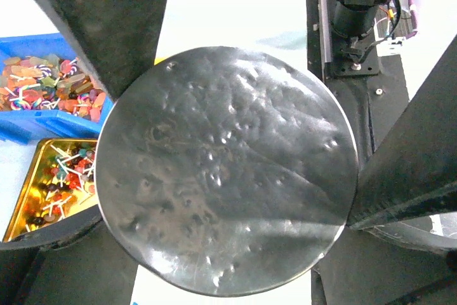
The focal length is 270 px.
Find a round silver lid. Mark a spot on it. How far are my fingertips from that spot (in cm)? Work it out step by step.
Where the fingertips would meet: at (229, 185), depth ≈ 14.9 cm
Round silver lid: at (227, 155), depth ≈ 8.8 cm
Forward = object depth - fingertip depth = 8.8 - 14.9 = -6.1 cm
Right of the fingertips ≈ 0.0 cm
Down from the fingertips ≈ -1.7 cm
Distance = √(forward² + right² + down²) = √((-6.1)² + 0.0² + (-1.7)²) = 6.3 cm
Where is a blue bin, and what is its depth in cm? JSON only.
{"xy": [21, 126], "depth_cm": 42.6}
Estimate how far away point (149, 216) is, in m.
0.082
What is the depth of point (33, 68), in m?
0.457
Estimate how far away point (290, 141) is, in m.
0.090
